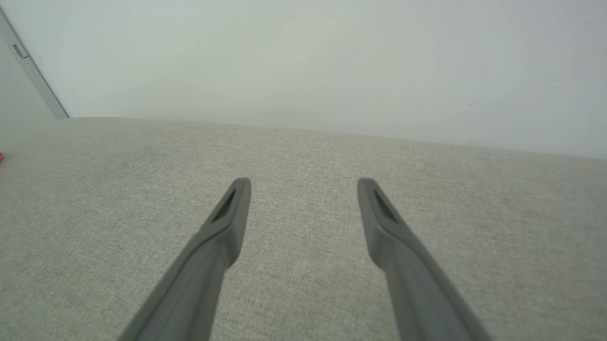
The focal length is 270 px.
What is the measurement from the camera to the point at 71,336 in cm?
15.0

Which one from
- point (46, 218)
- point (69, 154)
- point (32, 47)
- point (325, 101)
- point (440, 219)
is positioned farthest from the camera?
point (32, 47)

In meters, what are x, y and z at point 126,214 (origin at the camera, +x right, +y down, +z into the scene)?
(-0.154, 0.039, 0.230)

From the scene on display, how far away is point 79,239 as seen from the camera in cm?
21.1

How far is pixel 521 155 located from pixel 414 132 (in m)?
0.210

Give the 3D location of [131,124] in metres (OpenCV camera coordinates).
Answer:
(-0.281, -0.076, 0.432)

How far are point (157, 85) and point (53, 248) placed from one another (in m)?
0.484

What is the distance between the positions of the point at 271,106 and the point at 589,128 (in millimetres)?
511

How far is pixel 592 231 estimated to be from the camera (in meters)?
0.179

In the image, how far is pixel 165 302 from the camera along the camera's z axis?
60 millimetres

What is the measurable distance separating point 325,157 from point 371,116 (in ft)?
0.763

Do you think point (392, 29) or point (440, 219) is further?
point (392, 29)

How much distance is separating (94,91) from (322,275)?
80.9 cm

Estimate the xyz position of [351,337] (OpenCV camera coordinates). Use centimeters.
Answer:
(2.5, 8.6, 13.8)

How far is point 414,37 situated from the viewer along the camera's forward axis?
388mm

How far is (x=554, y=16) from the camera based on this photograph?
0.325 metres

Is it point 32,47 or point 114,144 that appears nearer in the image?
point 114,144

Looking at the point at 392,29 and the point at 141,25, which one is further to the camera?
the point at 141,25

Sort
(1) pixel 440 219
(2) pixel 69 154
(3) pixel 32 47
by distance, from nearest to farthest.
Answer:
(1) pixel 440 219 < (2) pixel 69 154 < (3) pixel 32 47

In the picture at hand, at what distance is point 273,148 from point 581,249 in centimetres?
26.9

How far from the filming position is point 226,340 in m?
0.143

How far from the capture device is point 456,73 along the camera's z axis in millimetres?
398

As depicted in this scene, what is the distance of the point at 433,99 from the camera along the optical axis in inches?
16.95
